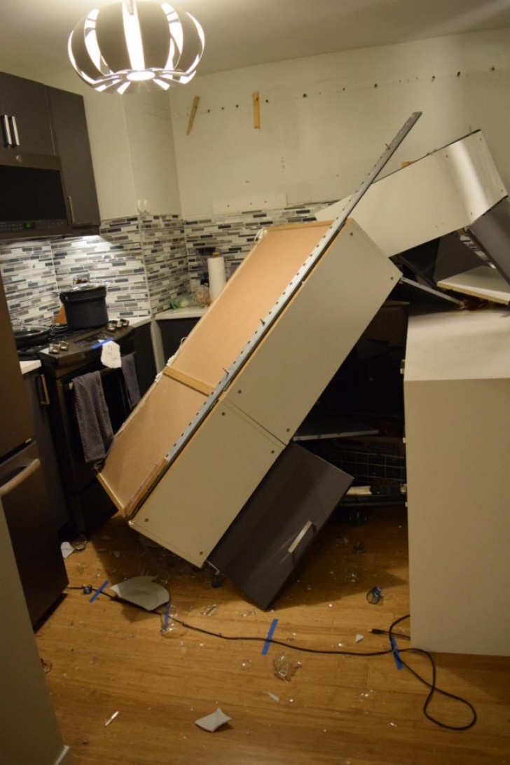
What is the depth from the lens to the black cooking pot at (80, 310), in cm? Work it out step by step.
Edge pixels: (60, 309), (107, 309)
Real size parallel to the image plane ≈ 25.2 cm
Size in the image = 107 − 60 = 47 px
Focal length ≈ 570 px
Distance = focal length × real size ÷ size in the image = 570 × 25.2 ÷ 47 = 305.6 cm
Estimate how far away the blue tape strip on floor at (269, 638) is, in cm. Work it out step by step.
Edge pixels: (275, 618), (263, 655)
Real size parallel to the image plane ≈ 14.3 cm
Size in the image = √((275 − 263)² + (655 − 618)²) = 39 px
Distance = focal length × real size ÷ size in the image = 570 × 14.3 ÷ 39 = 209.0 cm
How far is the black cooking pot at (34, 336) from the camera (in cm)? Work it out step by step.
Edge pixels: (14, 340), (51, 331)
Real size parallel to the image plane ≈ 18.3 cm
Size in the image = √((51 − 14)² + (340 − 331)²) = 38 px
Distance = focal length × real size ÷ size in the image = 570 × 18.3 ÷ 38 = 274.5 cm
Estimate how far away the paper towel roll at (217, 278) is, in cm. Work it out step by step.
Edge pixels: (211, 256), (214, 301)
Real size parallel to the image plane ≈ 30.8 cm
Size in the image = √((214 − 211)² + (301 − 256)²) = 45 px
Distance = focal length × real size ÷ size in the image = 570 × 30.8 ÷ 45 = 390.1 cm
